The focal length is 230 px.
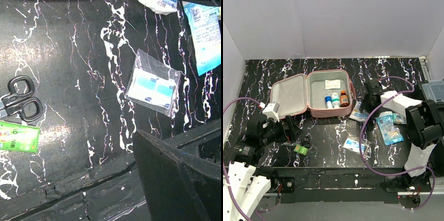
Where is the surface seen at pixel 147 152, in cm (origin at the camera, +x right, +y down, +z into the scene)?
(1.9, 2.3, 13.1)

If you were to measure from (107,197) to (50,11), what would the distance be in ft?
0.996

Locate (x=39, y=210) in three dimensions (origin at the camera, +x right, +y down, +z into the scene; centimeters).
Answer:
(-10.0, 14.3, 31.4)

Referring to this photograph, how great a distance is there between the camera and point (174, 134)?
48.7 cm

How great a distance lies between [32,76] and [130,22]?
20.6cm

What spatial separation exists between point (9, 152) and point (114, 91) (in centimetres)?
19.4

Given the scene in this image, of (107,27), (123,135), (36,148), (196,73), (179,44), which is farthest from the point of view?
(196,73)

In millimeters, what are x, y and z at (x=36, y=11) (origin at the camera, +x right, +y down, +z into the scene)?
(-100, -135, 296)

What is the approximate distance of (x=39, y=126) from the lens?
0.997 feet

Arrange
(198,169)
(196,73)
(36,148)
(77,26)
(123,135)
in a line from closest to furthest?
(198,169) < (36,148) < (77,26) < (123,135) < (196,73)

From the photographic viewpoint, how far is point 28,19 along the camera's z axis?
29.0 centimetres

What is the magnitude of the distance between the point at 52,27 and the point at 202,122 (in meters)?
0.392

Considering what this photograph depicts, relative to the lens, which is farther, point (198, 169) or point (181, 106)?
point (181, 106)

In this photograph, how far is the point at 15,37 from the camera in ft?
0.917

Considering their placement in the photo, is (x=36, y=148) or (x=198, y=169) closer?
(x=198, y=169)

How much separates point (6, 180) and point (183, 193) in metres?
0.251

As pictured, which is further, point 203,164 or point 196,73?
point 196,73

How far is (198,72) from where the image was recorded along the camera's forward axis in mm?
532

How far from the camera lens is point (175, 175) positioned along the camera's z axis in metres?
0.100

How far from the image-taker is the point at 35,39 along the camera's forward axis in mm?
297

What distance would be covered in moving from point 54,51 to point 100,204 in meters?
0.253

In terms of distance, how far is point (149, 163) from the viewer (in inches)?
5.04

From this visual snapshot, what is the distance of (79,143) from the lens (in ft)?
1.137
